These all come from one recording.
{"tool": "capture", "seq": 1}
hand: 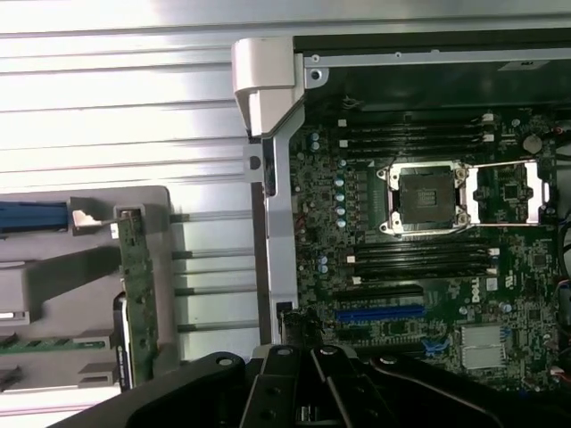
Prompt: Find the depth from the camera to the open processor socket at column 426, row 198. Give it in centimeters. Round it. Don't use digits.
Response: Thirty-six centimetres.

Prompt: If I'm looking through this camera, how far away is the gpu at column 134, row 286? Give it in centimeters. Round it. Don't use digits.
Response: Thirty centimetres.

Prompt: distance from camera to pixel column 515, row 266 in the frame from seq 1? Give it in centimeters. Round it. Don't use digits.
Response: Thirty-seven centimetres.

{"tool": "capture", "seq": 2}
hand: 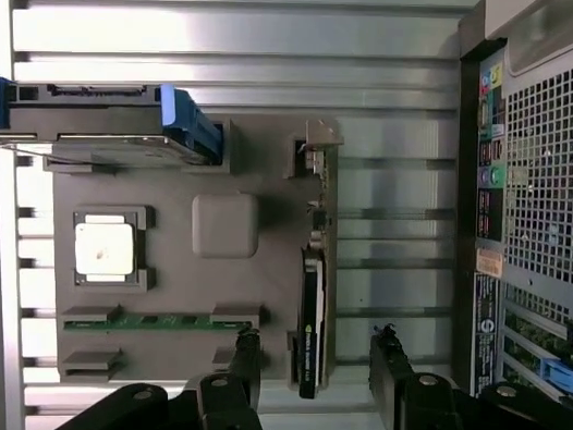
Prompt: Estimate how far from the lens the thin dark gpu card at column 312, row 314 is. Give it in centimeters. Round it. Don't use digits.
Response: Twenty-six centimetres.

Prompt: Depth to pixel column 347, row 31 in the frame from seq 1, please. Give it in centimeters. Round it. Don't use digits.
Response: Thirty-seven centimetres.

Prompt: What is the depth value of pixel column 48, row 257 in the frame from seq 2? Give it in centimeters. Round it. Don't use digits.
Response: Thirty-four centimetres.

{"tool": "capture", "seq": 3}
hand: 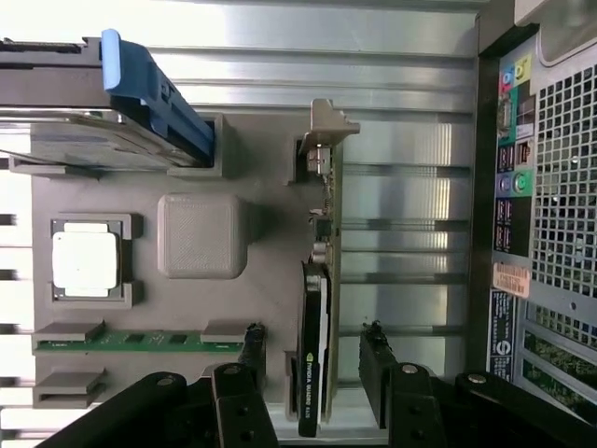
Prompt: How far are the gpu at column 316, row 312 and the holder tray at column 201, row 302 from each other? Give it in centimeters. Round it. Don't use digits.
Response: Eleven centimetres.

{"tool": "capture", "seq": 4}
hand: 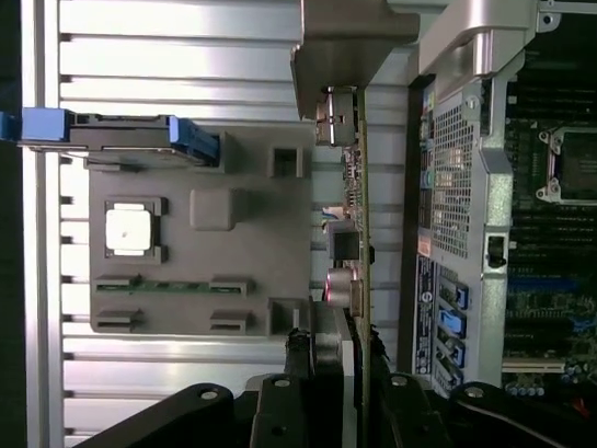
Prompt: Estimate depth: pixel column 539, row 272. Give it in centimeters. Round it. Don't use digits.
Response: Forty-one centimetres.

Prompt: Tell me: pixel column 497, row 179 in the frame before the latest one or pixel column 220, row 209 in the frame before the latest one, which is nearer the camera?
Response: Pixel column 220, row 209 in the frame before the latest one.

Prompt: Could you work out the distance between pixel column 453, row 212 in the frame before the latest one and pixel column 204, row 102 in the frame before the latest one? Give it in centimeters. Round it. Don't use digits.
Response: Twenty centimetres.

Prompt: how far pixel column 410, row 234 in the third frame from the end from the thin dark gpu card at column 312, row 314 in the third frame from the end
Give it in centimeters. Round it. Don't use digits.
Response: Twelve centimetres.

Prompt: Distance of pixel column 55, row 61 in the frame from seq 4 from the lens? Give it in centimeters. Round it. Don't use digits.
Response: Forty-three centimetres.

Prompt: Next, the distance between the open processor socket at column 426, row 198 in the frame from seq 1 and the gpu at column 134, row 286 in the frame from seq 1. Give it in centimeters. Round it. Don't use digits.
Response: Twenty-nine centimetres.

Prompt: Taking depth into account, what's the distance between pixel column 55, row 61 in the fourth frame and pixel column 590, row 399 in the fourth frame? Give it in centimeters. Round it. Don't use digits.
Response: Sixty-one centimetres.

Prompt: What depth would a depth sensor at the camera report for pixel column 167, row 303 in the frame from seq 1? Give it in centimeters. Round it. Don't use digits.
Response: Thirty-seven centimetres.

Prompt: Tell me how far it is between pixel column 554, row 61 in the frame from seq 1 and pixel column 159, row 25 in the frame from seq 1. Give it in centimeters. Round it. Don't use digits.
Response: Thirty-five centimetres.

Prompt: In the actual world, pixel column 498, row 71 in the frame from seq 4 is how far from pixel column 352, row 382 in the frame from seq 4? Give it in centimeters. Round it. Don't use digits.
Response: Twenty-three centimetres.

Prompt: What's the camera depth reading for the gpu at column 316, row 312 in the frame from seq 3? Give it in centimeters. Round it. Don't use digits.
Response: Nineteen centimetres.

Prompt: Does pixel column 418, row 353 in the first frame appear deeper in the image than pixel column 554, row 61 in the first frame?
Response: Yes.

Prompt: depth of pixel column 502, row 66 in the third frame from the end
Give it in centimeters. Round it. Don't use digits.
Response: Twenty-eight centimetres.

